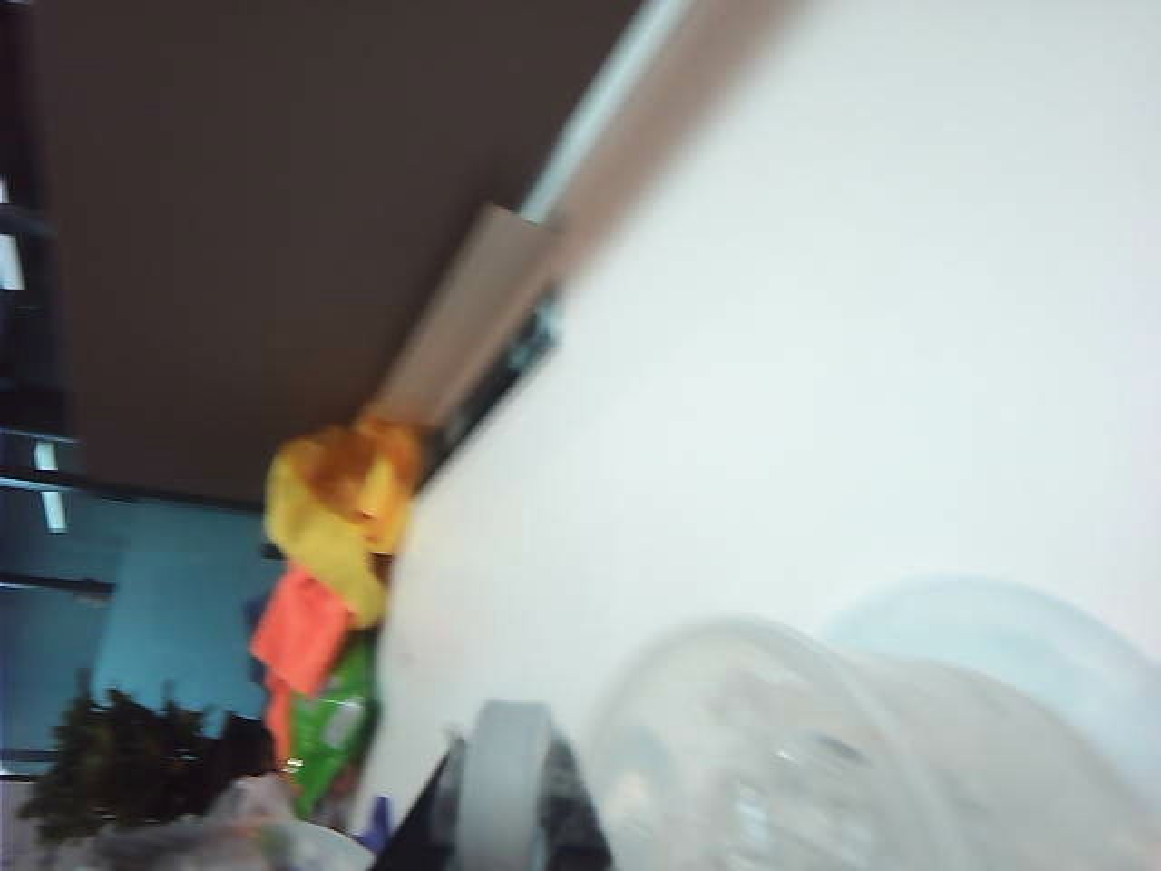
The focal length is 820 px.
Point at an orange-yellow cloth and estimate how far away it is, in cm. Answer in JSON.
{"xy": [340, 485], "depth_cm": 88.3}
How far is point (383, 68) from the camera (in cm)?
50.4
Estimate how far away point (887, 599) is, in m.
0.25
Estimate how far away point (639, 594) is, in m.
0.39
